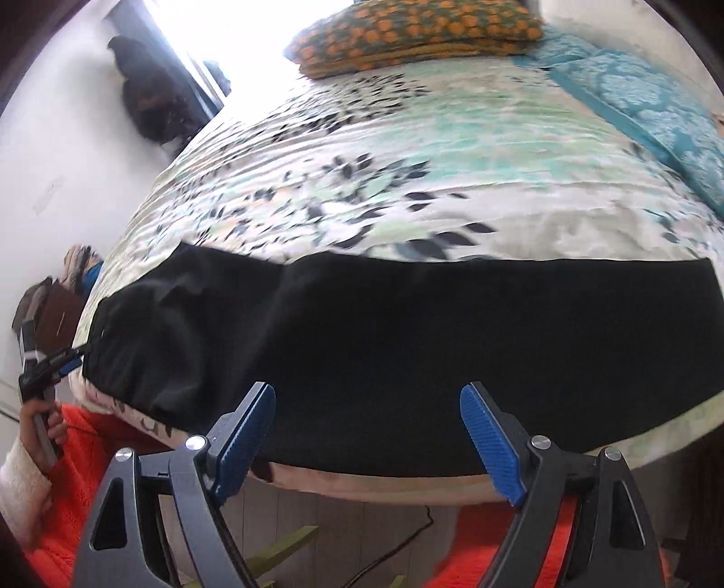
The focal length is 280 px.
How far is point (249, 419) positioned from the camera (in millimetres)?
88

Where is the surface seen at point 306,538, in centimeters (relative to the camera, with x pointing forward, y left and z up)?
(46.6, 13.6, -51.4)

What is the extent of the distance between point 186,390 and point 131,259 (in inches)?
21.22

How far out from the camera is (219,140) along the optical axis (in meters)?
0.729

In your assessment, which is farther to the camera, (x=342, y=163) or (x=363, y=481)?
(x=342, y=163)

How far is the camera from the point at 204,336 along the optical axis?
269 millimetres

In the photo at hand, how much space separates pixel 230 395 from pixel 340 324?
125 millimetres

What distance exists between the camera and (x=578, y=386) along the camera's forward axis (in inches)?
6.01

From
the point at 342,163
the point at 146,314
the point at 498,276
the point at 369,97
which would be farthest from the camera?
the point at 369,97

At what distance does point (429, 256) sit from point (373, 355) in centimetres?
10.6

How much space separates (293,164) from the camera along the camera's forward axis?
43.6 cm

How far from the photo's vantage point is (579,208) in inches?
8.83

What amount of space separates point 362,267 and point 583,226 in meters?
0.234

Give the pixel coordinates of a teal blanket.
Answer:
(647, 113)

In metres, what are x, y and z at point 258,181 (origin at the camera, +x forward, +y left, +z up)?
(0.443, 0.198, 0.238)

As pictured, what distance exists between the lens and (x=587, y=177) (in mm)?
246

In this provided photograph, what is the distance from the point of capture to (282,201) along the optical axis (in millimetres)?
380

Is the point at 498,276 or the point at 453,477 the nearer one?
the point at 453,477
